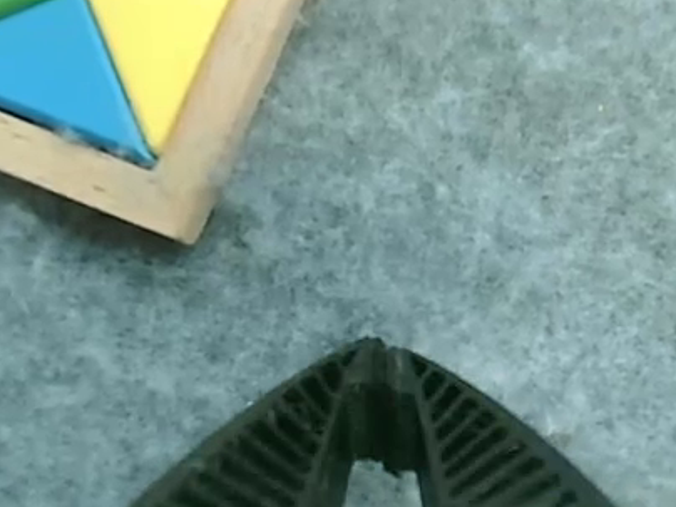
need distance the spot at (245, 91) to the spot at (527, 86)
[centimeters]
Straight line: 5.2 centimeters.
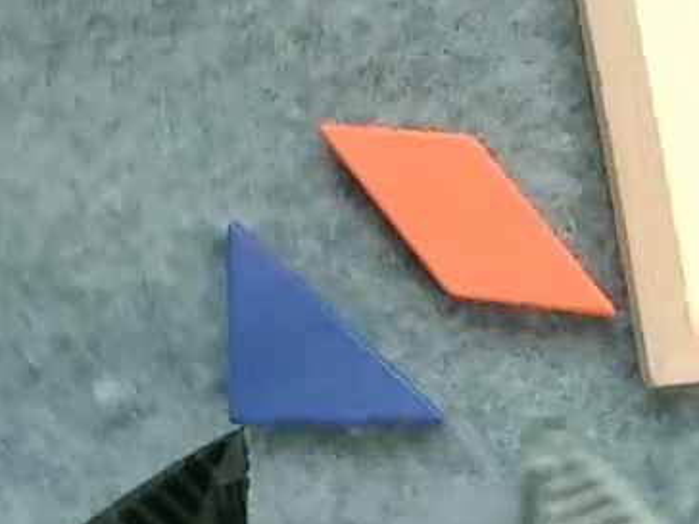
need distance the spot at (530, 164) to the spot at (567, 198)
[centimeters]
Straight line: 1.1 centimeters.
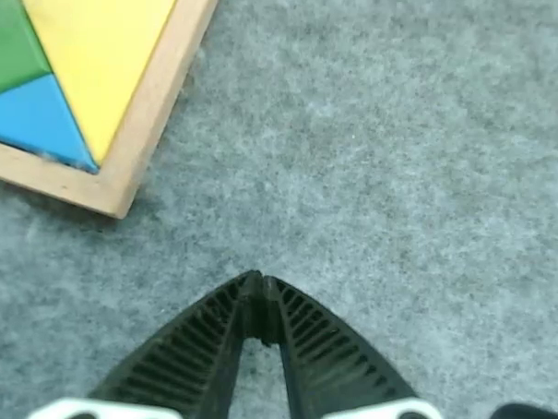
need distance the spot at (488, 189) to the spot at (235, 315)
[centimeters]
Straight line: 9.7 centimeters.
